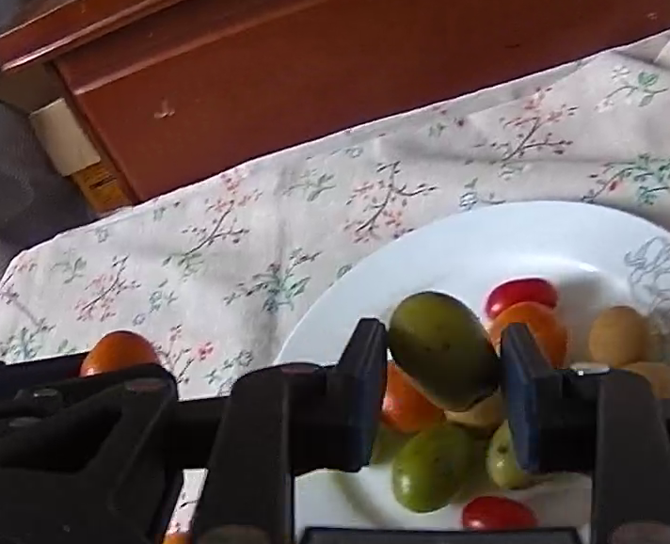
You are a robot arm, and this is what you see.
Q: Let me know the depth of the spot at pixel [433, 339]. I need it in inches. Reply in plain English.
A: The range from the camera to the spot at pixel [433, 339] is 5 inches.
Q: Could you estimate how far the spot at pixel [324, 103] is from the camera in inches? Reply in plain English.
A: In this image, the depth of the spot at pixel [324, 103] is roughly 17 inches.
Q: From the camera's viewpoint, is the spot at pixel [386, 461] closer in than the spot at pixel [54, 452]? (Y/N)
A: N
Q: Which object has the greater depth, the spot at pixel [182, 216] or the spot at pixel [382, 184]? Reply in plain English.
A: Measured from the camera, the farther of the spot at pixel [182, 216] and the spot at pixel [382, 184] is the spot at pixel [182, 216].
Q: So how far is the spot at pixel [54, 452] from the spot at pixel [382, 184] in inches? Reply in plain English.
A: distance from the spot at pixel [54, 452] to the spot at pixel [382, 184] is roughly 13 inches
